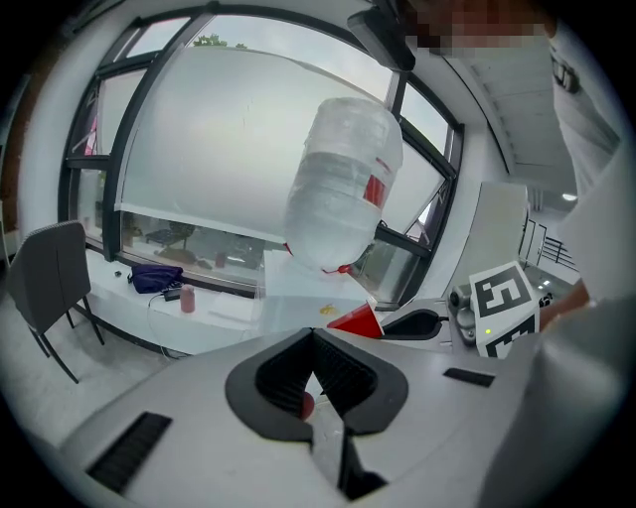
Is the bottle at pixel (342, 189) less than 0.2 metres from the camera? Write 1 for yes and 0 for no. 0
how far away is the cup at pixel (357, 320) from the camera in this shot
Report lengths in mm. about 192 millimetres
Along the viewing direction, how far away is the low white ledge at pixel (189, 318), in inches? about 22.3 inches
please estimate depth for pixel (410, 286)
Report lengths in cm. about 135.1 centimetres
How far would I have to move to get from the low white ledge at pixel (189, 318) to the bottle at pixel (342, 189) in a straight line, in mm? about 851 millimetres
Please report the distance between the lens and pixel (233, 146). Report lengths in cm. about 66.2 centimetres
